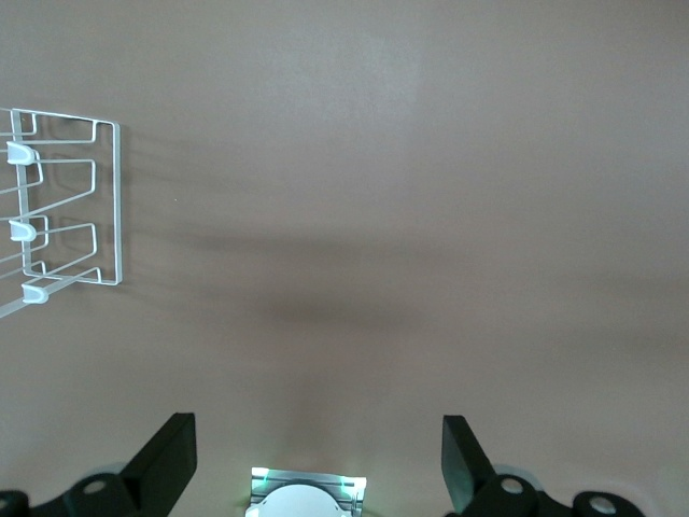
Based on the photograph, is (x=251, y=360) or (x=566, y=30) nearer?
(x=566, y=30)

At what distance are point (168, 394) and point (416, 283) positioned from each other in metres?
0.431

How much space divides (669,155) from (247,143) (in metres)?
0.571

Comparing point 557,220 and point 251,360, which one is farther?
point 251,360

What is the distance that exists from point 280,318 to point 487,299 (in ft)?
1.017

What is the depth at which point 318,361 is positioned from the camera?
2.130ft

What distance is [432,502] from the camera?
73.0 centimetres

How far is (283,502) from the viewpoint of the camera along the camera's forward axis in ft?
2.256

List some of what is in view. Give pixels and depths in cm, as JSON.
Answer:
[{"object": "rack", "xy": [66, 205], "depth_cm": 57.9}]

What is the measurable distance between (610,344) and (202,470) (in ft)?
2.291

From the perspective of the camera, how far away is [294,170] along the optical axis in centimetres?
56.7

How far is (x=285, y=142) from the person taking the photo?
0.556 metres

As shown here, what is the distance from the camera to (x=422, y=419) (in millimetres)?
680

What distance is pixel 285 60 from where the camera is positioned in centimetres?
52.7

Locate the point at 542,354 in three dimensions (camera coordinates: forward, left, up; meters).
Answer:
(0.647, -0.303, -0.143)

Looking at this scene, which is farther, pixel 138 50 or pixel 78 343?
pixel 78 343

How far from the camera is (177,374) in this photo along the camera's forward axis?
656 millimetres

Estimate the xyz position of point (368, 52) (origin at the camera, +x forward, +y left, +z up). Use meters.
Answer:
(0.524, -0.026, 0.266)
